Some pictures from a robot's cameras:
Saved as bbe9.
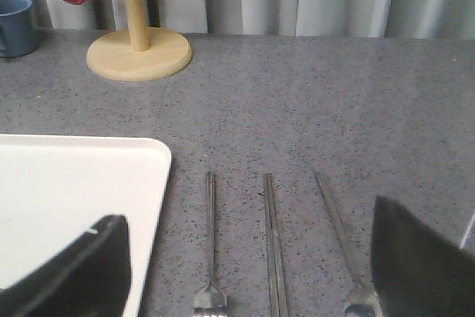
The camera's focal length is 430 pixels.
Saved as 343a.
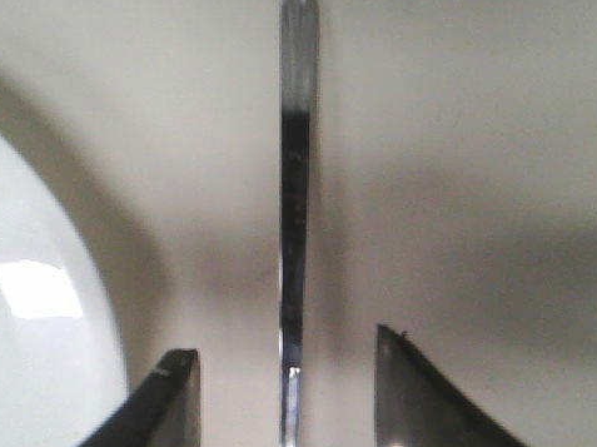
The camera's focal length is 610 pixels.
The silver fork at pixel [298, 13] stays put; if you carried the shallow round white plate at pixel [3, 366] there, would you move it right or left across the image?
right
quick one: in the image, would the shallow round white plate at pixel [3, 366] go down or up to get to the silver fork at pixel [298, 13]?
up
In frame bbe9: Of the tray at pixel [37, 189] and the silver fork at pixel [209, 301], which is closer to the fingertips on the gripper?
silver fork
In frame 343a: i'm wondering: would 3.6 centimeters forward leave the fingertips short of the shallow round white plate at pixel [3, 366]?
Yep
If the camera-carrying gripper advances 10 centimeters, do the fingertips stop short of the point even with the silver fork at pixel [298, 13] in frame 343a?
Nope
